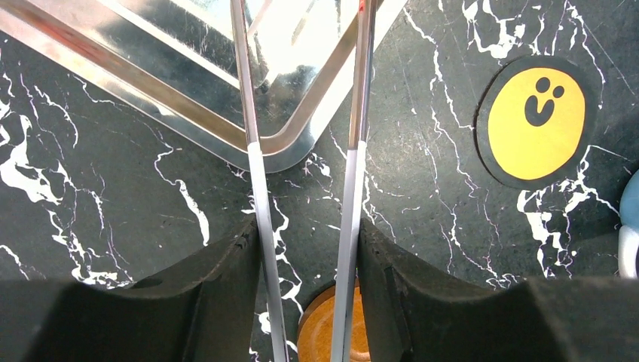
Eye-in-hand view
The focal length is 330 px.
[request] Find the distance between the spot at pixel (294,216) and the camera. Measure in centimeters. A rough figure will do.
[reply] 23
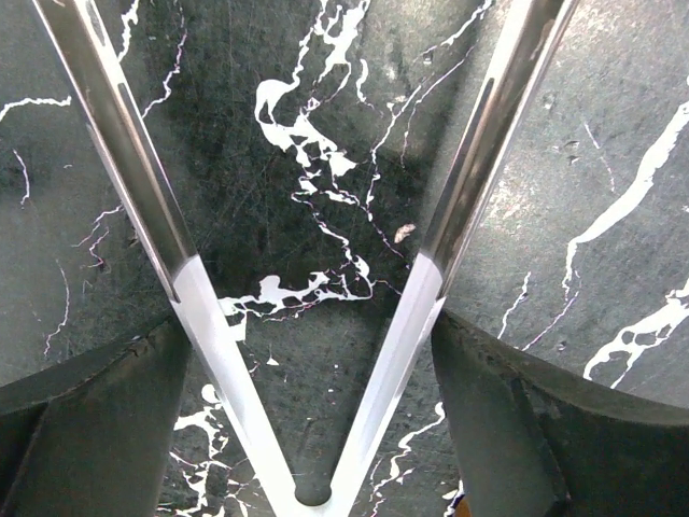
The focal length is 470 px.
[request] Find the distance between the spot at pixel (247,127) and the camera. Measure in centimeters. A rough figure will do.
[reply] 12
